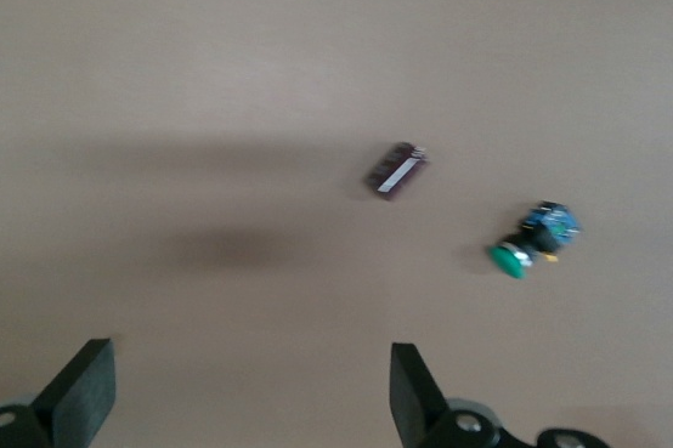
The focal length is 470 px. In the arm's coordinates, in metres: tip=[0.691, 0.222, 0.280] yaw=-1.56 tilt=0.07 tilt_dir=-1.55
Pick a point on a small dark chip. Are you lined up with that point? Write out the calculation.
Small dark chip: at (396, 170)
Spot straight below the gripper: (253, 210)
Offset right in the picture ~ 0.128 m
Offset up in the picture ~ 0.038 m
Picture right, in the arm's axes = (cos(yaw), sin(yaw)) = (cos(-1.56), sin(-1.56)) = (0.011, -1.000)
Picture up, in the arm's axes = (-sin(yaw), cos(yaw)) = (1.000, 0.011)
Move = offset right * picture right + offset up * picture up = 0.128 * (0.011, -1.000) + 0.038 * (1.000, 0.011) = (0.039, -0.128) m
Target = tip + move = (0.691, 0.222) + (0.039, -0.128) = (0.730, 0.094) m
Distance to move = sqrt(0.039**2 + (-0.128)**2) = 0.134 m
Lined up (within 0.02 m)? 0.134 >= 0.02, so no
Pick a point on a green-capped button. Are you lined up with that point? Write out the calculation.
Green-capped button: at (527, 247)
Spot straight below the gripper: (253, 210)
Offset right in the picture ~ 0.259 m
Offset up in the picture ~ -0.038 m
Picture right, in the arm's axes = (cos(yaw), sin(yaw)) = (cos(-1.56), sin(-1.56)) = (0.011, -1.000)
Picture up, in the arm's axes = (-sin(yaw), cos(yaw)) = (1.000, 0.011)
Move = offset right * picture right + offset up * picture up = 0.259 * (0.011, -1.000) + (-0.038) * (1.000, 0.011) = (-0.035, -0.259) m
Target = tip + move = (0.691, 0.222) + (-0.035, -0.259) = (0.656, -0.037) m
Distance to move = sqrt((-0.035)**2 + (-0.259)**2) = 0.261 m
Lined up (within 0.02 m)? 0.261 >= 0.02, so no
